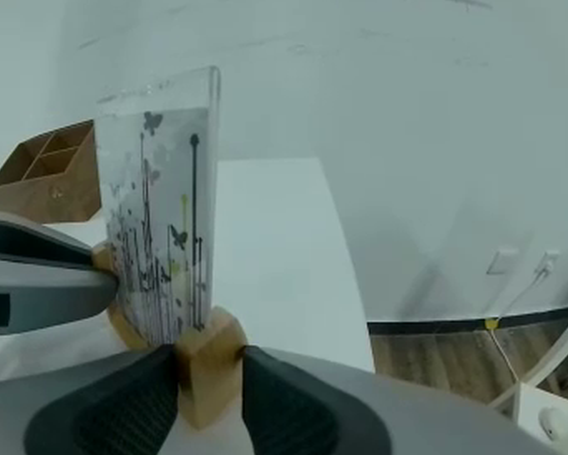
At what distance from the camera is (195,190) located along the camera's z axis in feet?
0.248

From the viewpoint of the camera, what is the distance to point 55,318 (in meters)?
0.086

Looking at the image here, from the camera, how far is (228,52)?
47.5cm

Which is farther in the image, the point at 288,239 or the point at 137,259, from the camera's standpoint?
the point at 288,239

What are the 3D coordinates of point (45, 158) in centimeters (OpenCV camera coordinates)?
(-33.5, -10.3, 24.8)

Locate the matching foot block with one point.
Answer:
(211, 362)

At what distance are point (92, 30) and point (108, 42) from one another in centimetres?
6.2

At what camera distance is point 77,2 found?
35.1 cm

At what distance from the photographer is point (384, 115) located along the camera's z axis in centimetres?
55.7

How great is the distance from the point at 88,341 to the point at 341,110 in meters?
0.606

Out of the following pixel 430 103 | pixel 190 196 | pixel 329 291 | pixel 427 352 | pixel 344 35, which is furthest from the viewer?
pixel 427 352

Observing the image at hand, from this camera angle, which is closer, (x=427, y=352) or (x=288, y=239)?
(x=288, y=239)

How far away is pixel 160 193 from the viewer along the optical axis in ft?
0.277

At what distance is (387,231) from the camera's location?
2.384 feet

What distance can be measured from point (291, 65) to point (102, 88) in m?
0.490

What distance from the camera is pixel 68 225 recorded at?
0.829 feet

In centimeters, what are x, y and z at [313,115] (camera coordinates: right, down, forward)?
(7.4, -25.3, 56.0)

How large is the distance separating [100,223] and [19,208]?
152 mm
